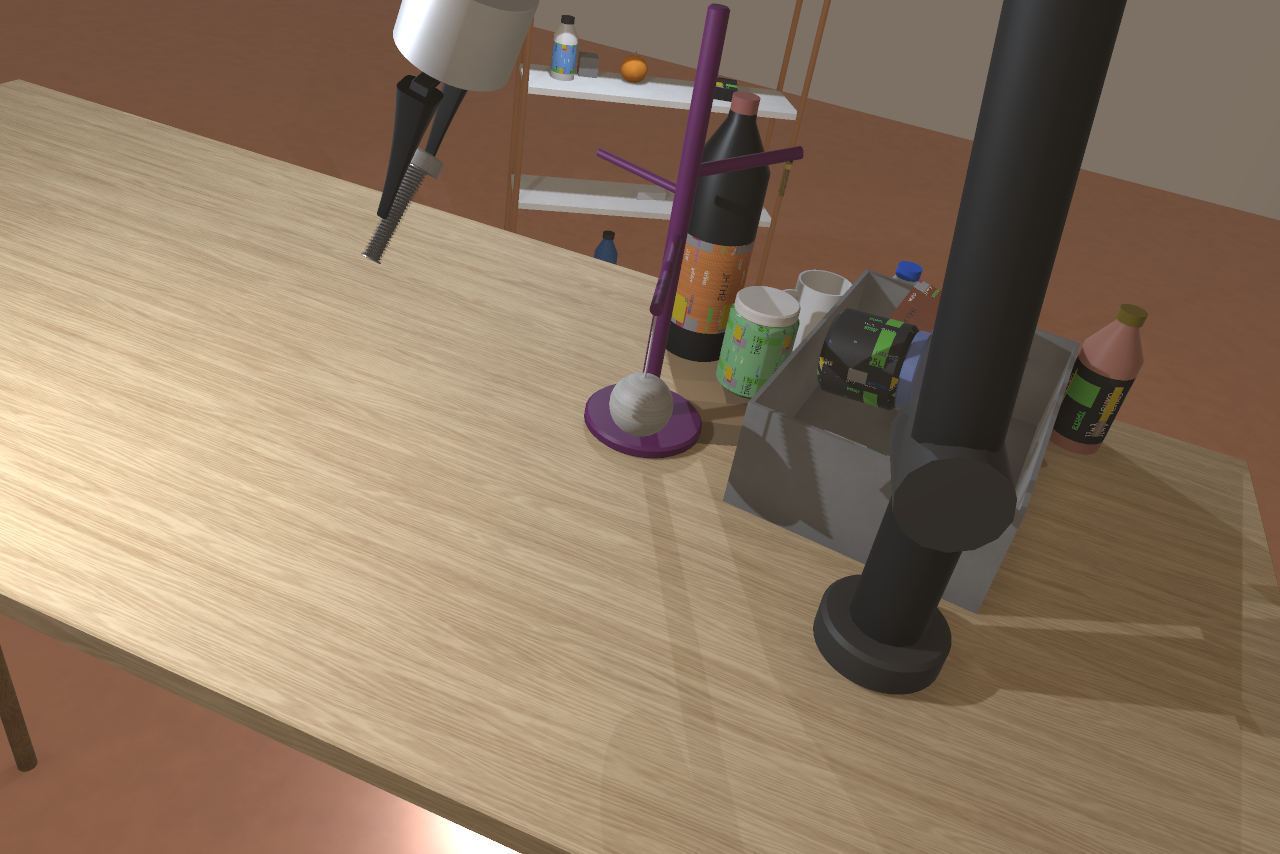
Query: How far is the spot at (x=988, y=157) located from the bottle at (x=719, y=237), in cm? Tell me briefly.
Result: ~53.1 cm
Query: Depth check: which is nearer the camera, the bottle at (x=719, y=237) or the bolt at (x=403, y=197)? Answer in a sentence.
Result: I'd say the bolt.
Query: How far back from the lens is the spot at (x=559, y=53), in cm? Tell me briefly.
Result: Somewhere near 221.3 cm.
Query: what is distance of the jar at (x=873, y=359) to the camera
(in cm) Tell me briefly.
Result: Roughly 96.4 cm from the viewpoint.
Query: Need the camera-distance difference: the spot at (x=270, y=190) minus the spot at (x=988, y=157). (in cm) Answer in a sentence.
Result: The gap is 82.2 cm.
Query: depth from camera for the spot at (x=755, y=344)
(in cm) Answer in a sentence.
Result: That's 110.8 cm.
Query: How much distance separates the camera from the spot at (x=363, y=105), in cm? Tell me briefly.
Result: About 430.7 cm from the camera.
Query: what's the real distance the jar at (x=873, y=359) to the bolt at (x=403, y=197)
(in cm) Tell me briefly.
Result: About 48.2 cm, straight-line.
